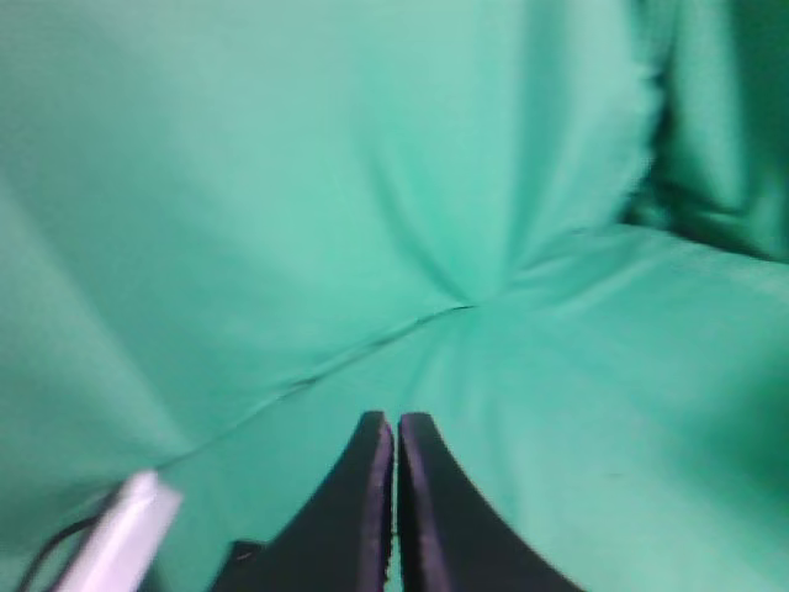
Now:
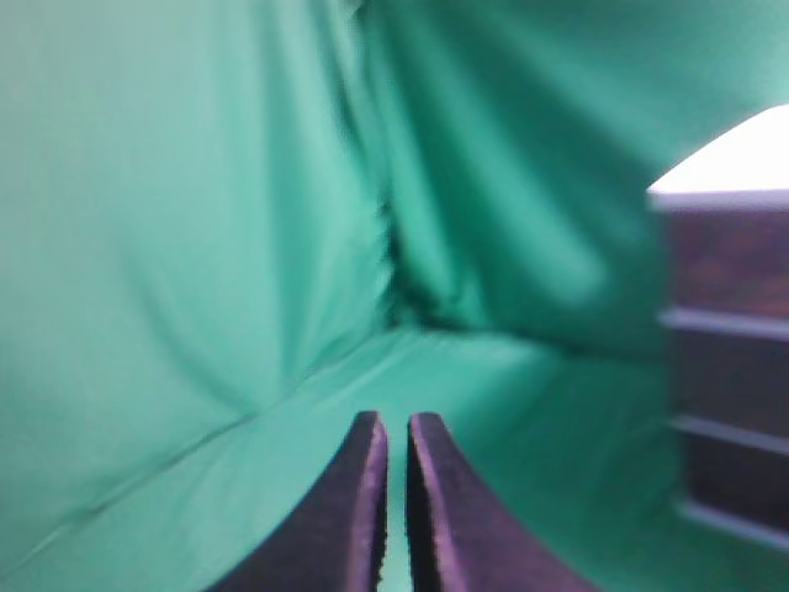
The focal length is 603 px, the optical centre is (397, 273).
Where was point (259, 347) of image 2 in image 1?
[492, 229]
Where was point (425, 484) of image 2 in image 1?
on the gripper
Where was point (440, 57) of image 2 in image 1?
out of view
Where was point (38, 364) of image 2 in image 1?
[260, 233]
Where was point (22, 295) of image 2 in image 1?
[248, 147]
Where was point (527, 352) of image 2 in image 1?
out of view
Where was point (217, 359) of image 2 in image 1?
[446, 240]
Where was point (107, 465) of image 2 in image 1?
[320, 347]
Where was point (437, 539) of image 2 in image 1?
on the gripper
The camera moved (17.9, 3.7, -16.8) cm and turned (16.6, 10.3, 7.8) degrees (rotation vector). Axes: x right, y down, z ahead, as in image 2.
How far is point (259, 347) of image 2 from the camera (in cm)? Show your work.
Same point in image 1: (492, 229)
Lens distortion: small
With the camera's turn undone = (492, 229) rotated by (-16.6, -10.3, -7.8) degrees = (388, 400)
Parallax in x = 388 - 259 = 129 px
Pixels from centre = 388 - 397 = -9 px
Depth = (focal length · move right - pixels from centre · move ahead) / parallax = (603 · 17.9 - (-9) · (-16.8)) / 129 = (10793.7 - 151.2) / 129 = 10642.5 / 129 = 82.5 cm
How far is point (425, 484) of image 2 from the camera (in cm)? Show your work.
Same point in image 1: it moves with the camera, so can't triangulate
Depth ≈ 8.8 cm
